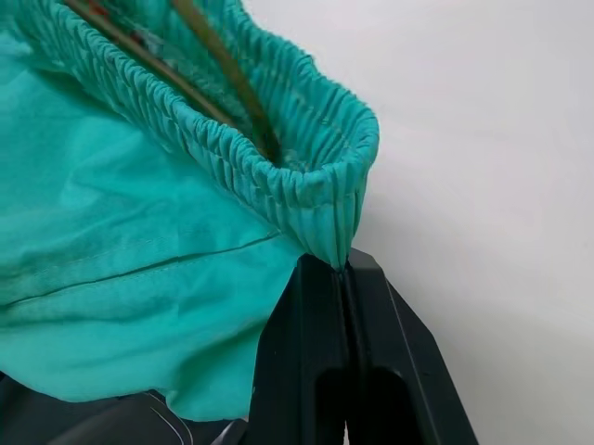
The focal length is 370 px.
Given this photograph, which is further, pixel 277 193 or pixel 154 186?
pixel 154 186

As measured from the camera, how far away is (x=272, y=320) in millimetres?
69

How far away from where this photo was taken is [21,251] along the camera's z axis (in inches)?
4.91

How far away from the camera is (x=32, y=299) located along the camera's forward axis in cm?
12.2

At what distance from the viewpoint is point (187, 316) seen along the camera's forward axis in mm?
104

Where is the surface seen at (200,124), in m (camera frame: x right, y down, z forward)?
(-0.022, -0.023, 0.087)

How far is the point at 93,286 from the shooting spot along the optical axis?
0.379 ft

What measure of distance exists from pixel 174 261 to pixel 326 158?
0.057m

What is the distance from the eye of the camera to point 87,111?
0.463 ft

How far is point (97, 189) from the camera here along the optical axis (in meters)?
0.128

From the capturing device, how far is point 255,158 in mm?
78

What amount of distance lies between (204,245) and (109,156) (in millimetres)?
54

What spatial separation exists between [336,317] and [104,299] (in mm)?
81

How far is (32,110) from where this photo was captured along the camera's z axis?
0.145 meters

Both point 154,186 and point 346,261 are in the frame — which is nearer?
point 346,261

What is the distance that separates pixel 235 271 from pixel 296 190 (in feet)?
0.145

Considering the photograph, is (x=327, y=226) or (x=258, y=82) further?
(x=258, y=82)

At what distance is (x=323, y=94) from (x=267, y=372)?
0.209 ft

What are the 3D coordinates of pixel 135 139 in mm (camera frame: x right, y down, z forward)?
(-57, -30, 131)

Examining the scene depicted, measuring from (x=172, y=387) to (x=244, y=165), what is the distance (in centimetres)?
6.8

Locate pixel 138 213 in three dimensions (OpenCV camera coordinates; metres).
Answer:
(-0.051, -0.003, 0.122)
